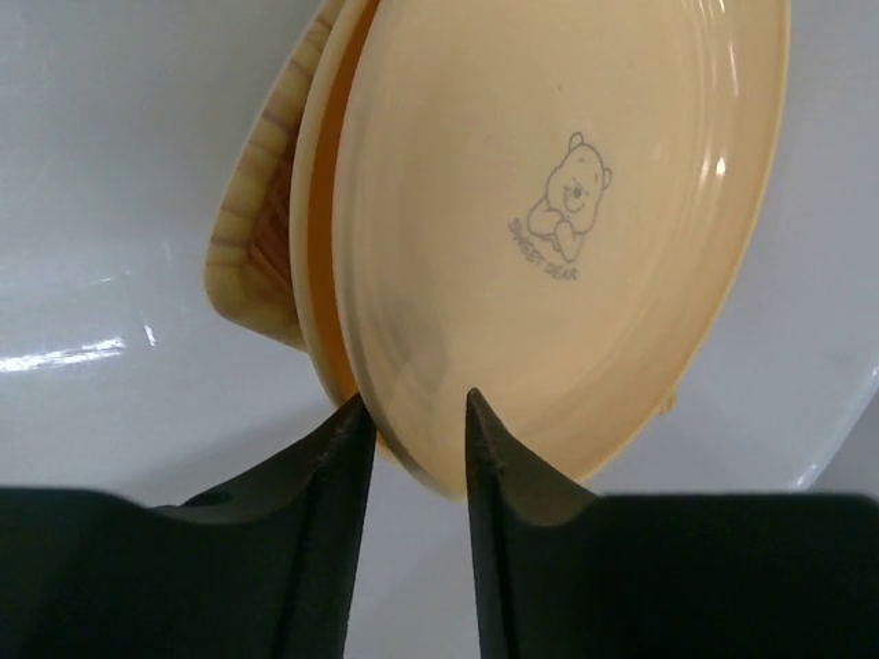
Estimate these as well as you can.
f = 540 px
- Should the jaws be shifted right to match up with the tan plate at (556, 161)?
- yes
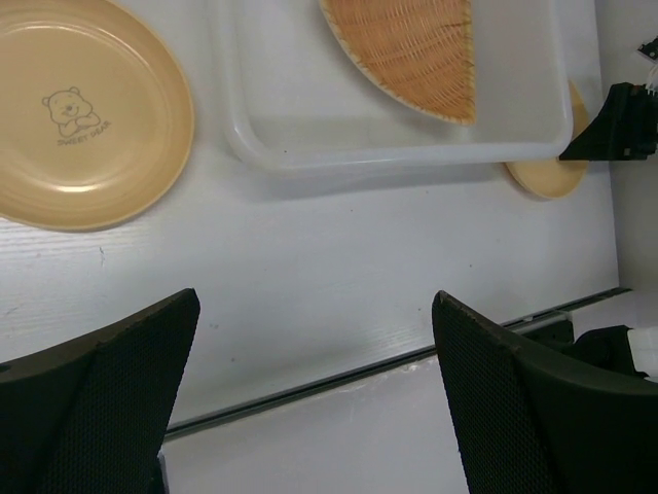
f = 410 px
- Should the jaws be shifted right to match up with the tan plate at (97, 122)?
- no
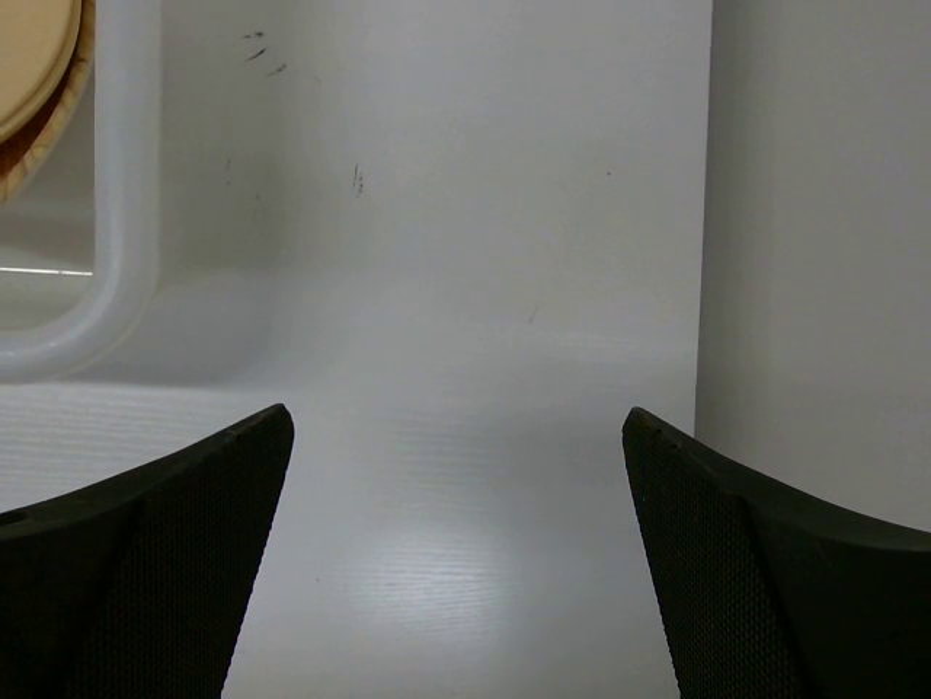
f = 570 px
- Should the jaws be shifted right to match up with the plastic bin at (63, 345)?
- no
